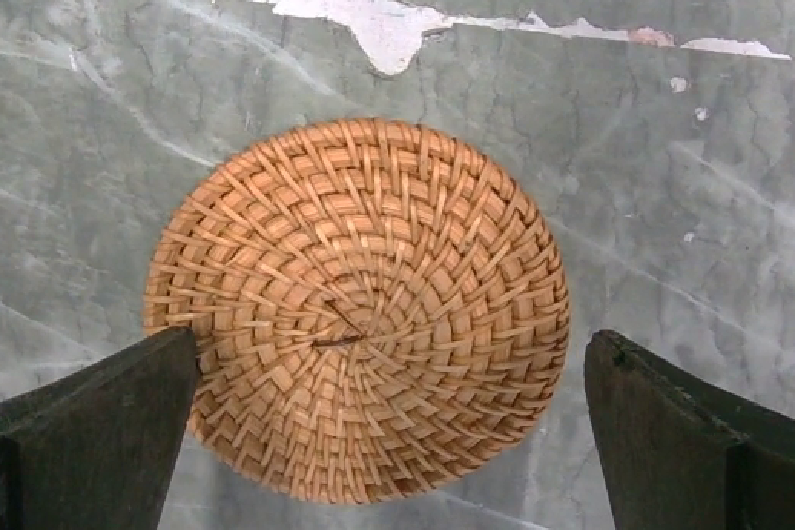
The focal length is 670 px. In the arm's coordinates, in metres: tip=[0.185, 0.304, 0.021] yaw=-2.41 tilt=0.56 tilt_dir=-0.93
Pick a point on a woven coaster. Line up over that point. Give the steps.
Woven coaster: at (356, 265)
Where the gripper would land: (389, 332)
Error right in the picture ≈ -0.007 m
Error up in the picture ≈ 0.017 m
Picture right, in the arm's axes = (cos(yaw), sin(yaw)) = (cos(-2.41), sin(-2.41)) = (-0.744, -0.668)
Picture up, in the arm's axes = (-sin(yaw), cos(yaw)) = (0.668, -0.744)
Move = error right · picture right + error up · picture up = -0.007 · (-0.744, -0.668) + 0.017 · (0.668, -0.744) = (0.017, -0.008) m
Goal = tip + move = (0.185, 0.304) + (0.017, -0.008) = (0.202, 0.296) m
Length of the move = √(0.017² + (-0.008)²) = 0.019 m
Already lined up (within 0.02 m)? 0.019 < 0.02, so yes
